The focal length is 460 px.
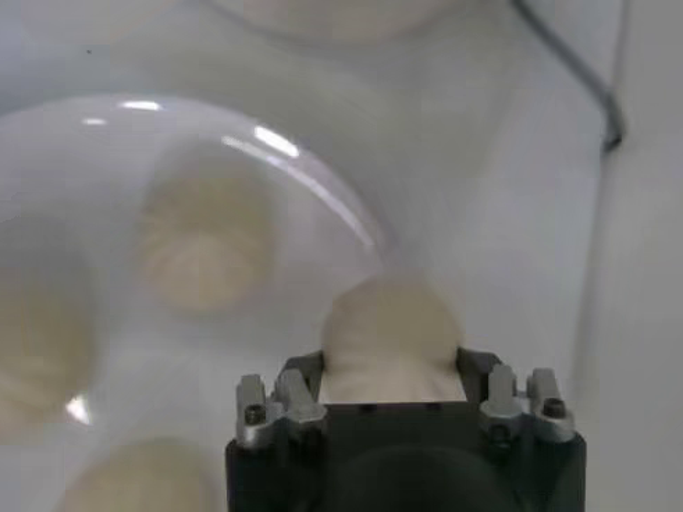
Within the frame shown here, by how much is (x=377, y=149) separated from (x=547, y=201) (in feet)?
0.488

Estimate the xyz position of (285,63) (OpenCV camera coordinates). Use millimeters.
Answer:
(-38, -133, 322)

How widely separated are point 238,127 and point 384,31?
0.449 feet

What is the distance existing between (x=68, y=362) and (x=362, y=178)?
21.3 cm

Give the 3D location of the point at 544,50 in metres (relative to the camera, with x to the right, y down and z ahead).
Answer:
(0.171, -0.173, 0.373)

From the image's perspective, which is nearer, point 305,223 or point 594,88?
point 305,223

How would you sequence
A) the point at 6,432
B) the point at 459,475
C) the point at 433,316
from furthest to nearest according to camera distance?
1. the point at 6,432
2. the point at 433,316
3. the point at 459,475

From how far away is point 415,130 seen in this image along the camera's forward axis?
34.1cm

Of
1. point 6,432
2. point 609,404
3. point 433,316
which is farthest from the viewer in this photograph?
point 609,404

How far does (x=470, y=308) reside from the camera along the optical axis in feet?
1.113

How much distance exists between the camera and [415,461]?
0.429ft

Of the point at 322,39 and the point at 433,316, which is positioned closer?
the point at 433,316

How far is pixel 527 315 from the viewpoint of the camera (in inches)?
13.80

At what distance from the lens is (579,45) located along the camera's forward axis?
0.382 metres

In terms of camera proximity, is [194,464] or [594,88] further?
[594,88]

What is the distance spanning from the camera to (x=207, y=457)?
28.4 centimetres

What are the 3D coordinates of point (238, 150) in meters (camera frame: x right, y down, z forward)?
(-0.063, -0.065, 0.293)

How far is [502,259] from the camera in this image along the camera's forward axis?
0.349m

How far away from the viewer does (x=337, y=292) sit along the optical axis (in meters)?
0.303

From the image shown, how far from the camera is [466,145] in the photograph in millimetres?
350

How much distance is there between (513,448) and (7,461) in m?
0.271

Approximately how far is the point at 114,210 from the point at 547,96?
33.5cm

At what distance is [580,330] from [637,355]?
0.061m
